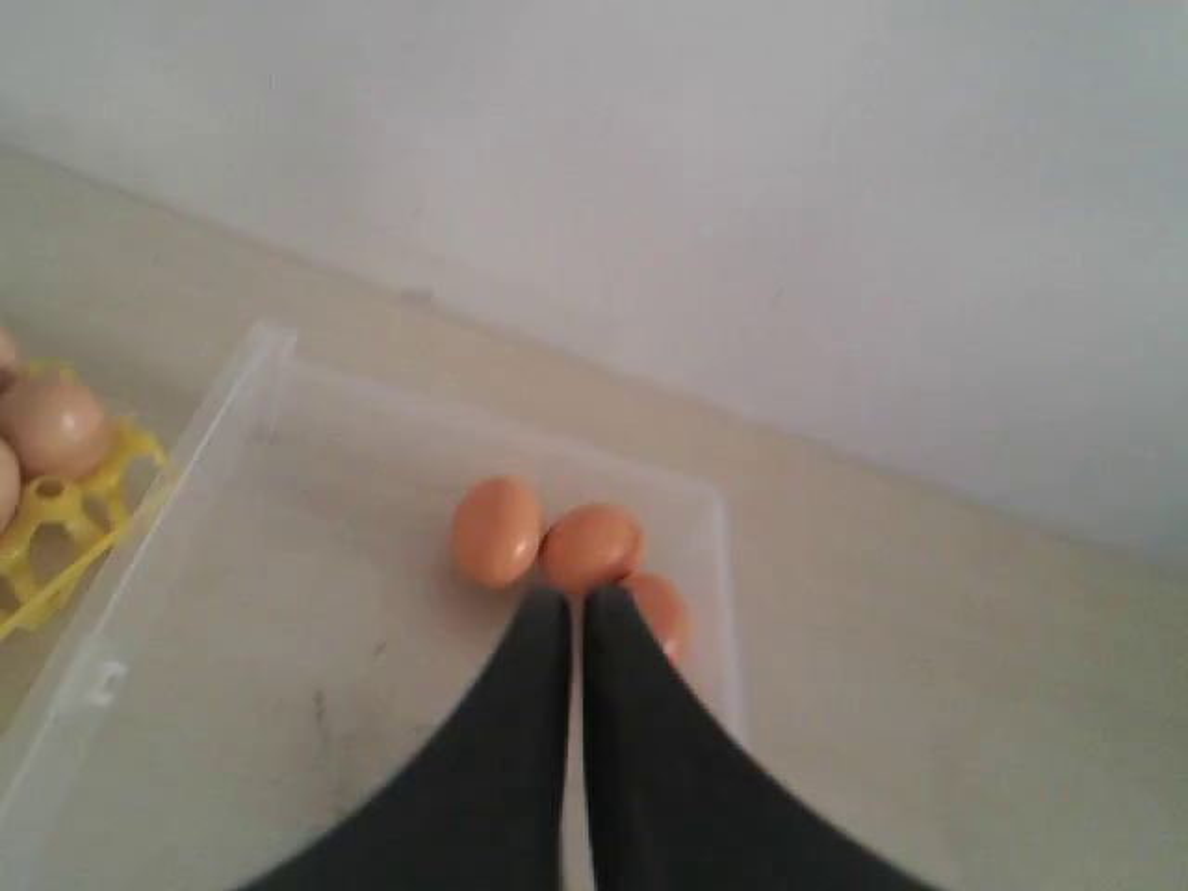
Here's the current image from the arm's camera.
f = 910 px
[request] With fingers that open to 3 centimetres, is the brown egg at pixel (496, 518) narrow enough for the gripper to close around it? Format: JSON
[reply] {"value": false}
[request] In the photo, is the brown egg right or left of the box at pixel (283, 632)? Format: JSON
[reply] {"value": "right"}
